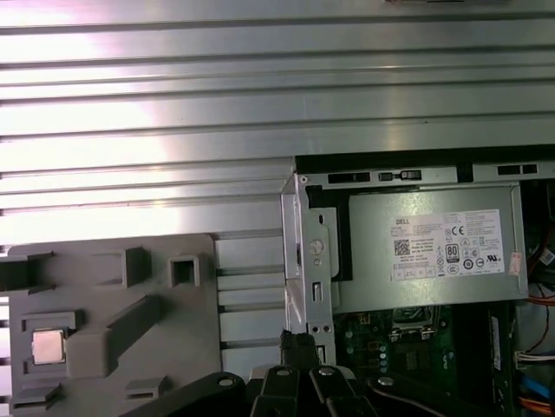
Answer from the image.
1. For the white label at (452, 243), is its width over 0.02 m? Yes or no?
Yes
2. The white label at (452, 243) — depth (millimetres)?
227
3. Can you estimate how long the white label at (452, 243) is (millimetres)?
76
